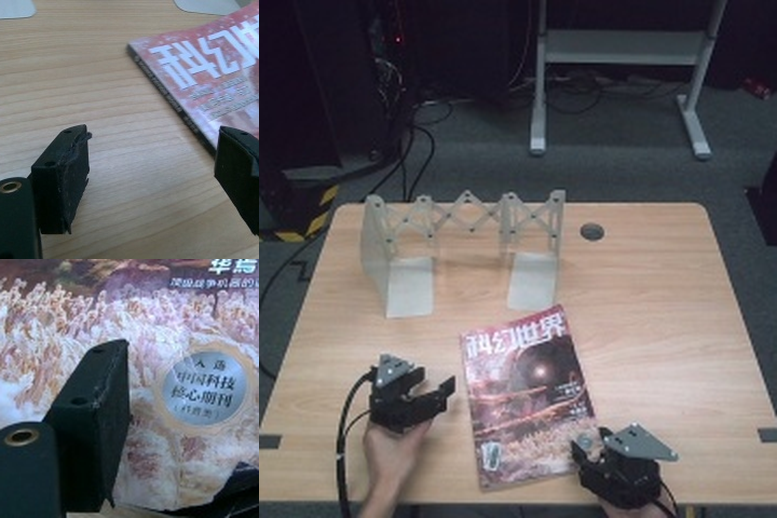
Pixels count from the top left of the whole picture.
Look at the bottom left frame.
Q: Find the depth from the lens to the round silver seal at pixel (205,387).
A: 9.6 centimeters
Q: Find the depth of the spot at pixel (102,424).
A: 7.4 centimeters
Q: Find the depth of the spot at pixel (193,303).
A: 11.3 centimeters
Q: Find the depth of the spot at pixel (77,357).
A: 11.6 centimeters
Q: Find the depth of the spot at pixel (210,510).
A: 8.3 centimeters
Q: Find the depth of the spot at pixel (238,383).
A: 9.4 centimeters
